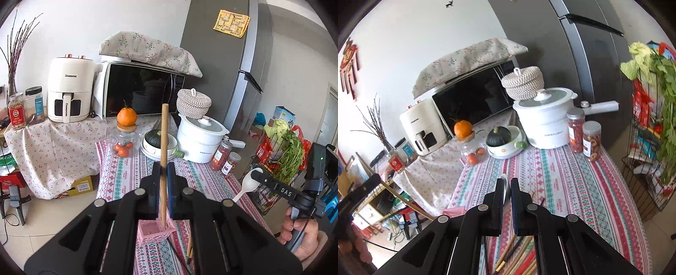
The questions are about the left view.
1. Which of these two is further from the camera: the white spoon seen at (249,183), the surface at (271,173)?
surface at (271,173)
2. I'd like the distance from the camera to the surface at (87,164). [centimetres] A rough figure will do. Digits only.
61
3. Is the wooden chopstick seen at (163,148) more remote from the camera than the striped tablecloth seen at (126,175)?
no
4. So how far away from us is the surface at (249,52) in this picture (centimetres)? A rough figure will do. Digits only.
52
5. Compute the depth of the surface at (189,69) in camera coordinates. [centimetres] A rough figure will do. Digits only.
65
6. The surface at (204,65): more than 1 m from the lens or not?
no
